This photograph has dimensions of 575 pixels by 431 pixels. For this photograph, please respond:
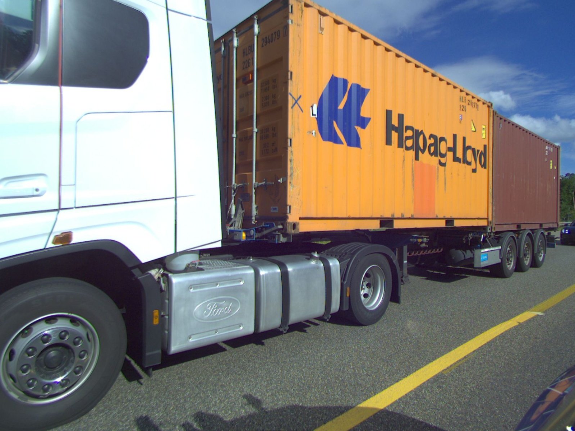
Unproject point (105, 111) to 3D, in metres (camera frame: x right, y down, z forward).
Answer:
(-1.34, -0.73, 2.55)

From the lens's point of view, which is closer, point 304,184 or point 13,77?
point 13,77

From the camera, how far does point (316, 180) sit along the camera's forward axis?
4.13 m

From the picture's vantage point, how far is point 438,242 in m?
8.43

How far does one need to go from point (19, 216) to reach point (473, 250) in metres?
8.47

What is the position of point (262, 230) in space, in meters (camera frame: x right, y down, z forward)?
(-0.30, 0.17, 4.17)

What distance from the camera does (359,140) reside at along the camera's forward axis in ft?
15.3

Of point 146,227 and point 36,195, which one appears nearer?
point 36,195

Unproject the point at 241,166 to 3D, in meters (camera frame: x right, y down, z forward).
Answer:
(-0.61, -0.63, 4.69)

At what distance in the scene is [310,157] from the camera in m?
4.13

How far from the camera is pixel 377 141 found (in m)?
4.93

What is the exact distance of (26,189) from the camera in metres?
2.24

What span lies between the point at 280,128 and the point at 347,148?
0.93m

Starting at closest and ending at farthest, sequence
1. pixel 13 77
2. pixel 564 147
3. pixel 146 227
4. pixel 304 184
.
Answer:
1. pixel 13 77
2. pixel 146 227
3. pixel 304 184
4. pixel 564 147

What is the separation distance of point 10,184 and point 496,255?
8.70 meters

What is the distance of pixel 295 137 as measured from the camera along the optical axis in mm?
3901

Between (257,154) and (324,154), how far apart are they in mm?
805

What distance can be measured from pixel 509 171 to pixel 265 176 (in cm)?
696

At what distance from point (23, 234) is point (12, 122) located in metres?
0.69

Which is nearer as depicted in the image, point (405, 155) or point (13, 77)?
point (13, 77)

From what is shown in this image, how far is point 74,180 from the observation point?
243 centimetres

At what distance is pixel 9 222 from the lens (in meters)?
2.20

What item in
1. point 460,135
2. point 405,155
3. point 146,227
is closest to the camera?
point 146,227
